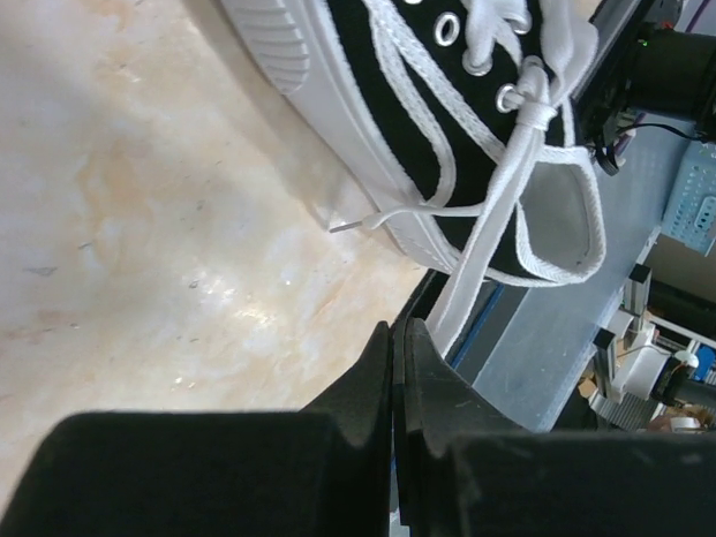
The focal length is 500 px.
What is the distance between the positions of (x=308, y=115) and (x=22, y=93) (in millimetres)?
79

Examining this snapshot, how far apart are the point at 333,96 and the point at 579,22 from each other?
0.084 m

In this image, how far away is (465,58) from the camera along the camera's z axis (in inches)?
5.71

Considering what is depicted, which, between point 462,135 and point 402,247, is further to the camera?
point 402,247

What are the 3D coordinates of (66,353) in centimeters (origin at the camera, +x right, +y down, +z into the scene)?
(-8.6, 2.5, 15.5)

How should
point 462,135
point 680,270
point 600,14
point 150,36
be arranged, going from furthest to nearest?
point 680,270 → point 600,14 → point 462,135 → point 150,36

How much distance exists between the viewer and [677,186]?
2.428 feet

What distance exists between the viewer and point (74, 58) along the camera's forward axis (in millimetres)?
126

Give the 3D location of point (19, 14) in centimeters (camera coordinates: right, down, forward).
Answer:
(-7.4, -5.6, 11.5)

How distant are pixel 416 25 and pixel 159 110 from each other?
76 mm

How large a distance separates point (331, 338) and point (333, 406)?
0.556ft

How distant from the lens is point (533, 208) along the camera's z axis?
22.0 centimetres

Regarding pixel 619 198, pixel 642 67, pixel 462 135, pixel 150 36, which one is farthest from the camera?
pixel 619 198

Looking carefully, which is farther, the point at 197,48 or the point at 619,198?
the point at 619,198

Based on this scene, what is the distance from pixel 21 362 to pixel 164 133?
75 millimetres

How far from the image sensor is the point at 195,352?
191mm

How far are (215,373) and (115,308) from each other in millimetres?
55

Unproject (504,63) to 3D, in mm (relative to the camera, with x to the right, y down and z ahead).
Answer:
(45, -63, 150)

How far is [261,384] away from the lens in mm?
226

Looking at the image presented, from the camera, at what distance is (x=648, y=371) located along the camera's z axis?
0.920m

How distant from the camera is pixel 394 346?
0.124 meters

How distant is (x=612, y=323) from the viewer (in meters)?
0.804

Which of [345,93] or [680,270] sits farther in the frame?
[680,270]
